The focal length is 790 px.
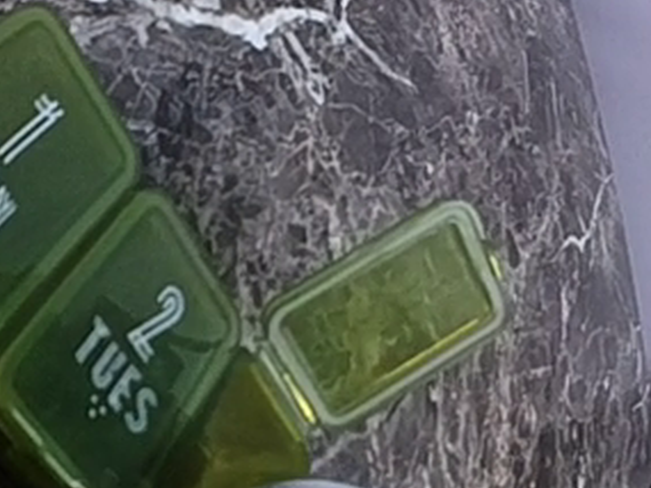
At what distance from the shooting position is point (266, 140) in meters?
0.173

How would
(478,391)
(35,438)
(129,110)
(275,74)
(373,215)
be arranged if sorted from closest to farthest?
(35,438) < (129,110) < (275,74) < (373,215) < (478,391)

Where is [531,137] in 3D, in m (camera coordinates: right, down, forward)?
(0.099, -0.052, 0.368)

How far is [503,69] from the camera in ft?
1.141

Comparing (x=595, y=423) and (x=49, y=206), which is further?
(x=595, y=423)

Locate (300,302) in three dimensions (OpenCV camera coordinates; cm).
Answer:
(-0.4, 0.9, 12.4)

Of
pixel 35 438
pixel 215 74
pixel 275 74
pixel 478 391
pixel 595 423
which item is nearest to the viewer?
pixel 35 438

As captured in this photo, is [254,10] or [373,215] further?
[373,215]

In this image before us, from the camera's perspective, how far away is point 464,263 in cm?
13.2

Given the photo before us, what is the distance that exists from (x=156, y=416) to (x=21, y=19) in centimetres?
5.3

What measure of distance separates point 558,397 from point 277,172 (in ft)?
0.722

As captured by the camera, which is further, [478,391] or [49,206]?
[478,391]

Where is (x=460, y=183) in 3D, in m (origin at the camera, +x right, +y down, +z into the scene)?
(0.047, -0.022, 0.274)

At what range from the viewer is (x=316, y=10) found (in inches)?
8.05

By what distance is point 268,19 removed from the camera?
0.601ft

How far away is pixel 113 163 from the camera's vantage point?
0.098 meters

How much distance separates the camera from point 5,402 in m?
0.078

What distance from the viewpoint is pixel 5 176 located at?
0.082m

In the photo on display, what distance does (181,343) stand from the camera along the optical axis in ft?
0.339

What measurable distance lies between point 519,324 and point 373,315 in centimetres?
19.0

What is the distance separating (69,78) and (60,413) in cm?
4.1

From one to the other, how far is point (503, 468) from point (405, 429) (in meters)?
0.080

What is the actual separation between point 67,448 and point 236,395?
37 millimetres
